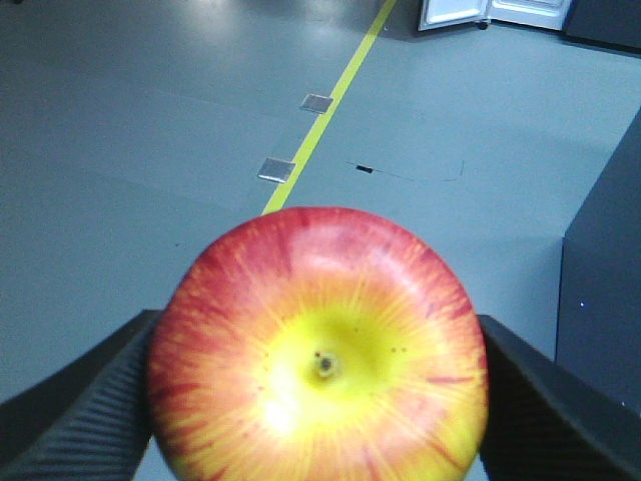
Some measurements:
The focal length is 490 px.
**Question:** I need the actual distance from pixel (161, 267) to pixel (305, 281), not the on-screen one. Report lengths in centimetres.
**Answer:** roughly 156.5cm

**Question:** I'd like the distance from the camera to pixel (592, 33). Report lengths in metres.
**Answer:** 2.346m from the camera.

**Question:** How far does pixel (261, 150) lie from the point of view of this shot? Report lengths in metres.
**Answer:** That's 1.938m.

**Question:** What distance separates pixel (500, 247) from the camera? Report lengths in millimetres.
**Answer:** It's 1621mm away.

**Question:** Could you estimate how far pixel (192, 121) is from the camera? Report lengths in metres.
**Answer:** Its depth is about 2.059m.

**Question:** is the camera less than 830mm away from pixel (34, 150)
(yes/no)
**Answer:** No.

